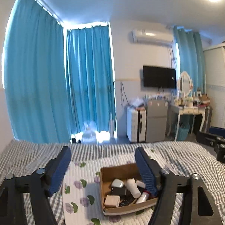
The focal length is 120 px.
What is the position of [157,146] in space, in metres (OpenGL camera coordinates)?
(0.302, -0.218, -0.695)

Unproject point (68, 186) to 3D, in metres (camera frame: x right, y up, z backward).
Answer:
(-0.180, -0.311, -0.388)

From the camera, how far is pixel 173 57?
2.009m

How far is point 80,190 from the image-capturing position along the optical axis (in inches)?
15.50

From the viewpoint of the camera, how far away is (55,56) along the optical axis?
1.584m

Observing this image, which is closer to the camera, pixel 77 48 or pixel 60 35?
pixel 60 35

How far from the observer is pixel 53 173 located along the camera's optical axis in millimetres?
66

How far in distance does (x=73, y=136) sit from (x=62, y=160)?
7.760 ft

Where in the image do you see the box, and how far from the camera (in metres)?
(107, 173), 0.433 metres

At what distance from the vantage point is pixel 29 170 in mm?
408

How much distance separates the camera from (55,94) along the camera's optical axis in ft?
5.404

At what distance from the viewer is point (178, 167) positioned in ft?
1.608

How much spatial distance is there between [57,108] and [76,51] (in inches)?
49.31

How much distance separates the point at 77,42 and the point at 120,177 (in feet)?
8.065

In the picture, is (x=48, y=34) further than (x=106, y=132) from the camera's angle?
No

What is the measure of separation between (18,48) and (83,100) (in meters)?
1.631

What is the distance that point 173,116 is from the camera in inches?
83.42

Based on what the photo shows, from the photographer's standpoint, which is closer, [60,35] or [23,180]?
[23,180]
